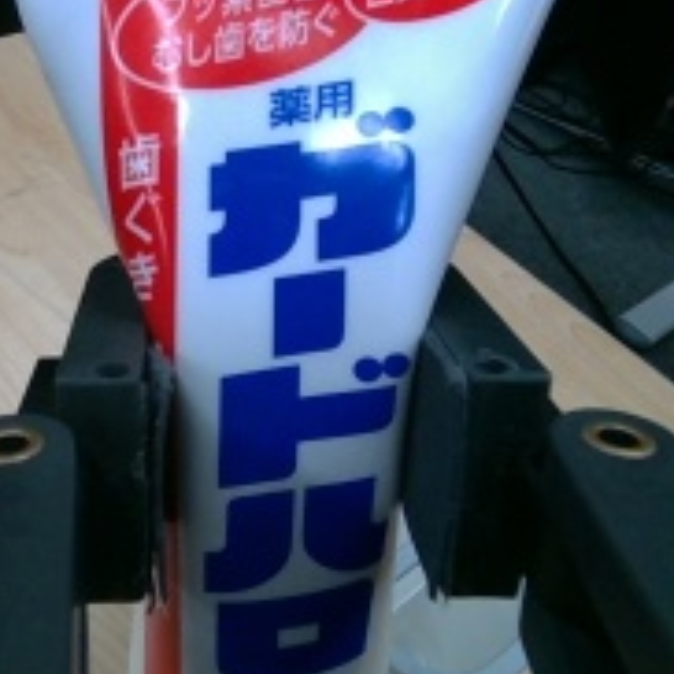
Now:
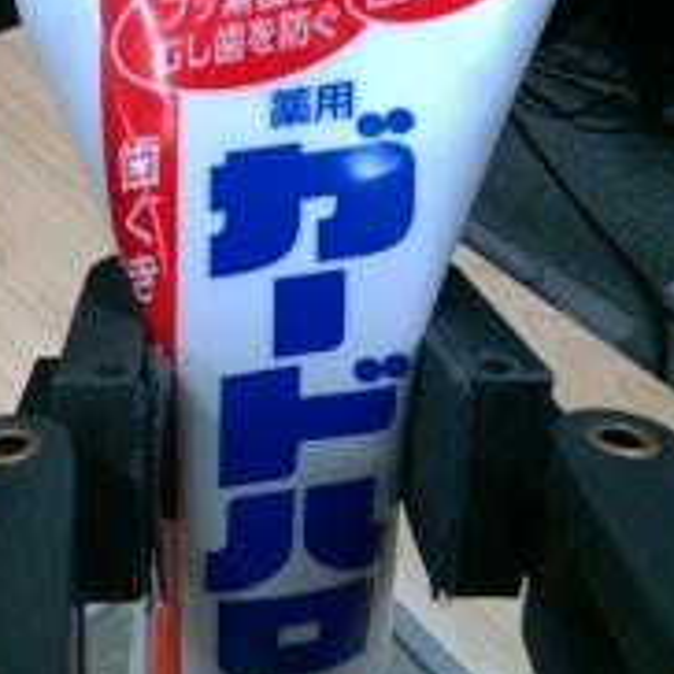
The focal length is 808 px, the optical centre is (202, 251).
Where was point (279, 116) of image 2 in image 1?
moved
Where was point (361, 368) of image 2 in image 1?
moved
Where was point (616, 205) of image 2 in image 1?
[581, 239]
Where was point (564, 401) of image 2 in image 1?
[530, 336]
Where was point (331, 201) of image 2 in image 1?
moved
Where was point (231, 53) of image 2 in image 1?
moved
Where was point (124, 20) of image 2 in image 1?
moved
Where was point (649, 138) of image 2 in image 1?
[615, 181]
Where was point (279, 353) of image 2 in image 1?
moved
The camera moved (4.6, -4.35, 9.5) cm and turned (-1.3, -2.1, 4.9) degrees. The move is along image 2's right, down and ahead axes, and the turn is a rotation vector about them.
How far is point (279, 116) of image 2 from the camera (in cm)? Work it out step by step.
In image 1: it moved, so can't triangulate
Depth ≈ 7.1 cm
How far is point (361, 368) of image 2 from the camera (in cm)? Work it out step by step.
In image 1: it moved, so can't triangulate
Depth ≈ 8.1 cm
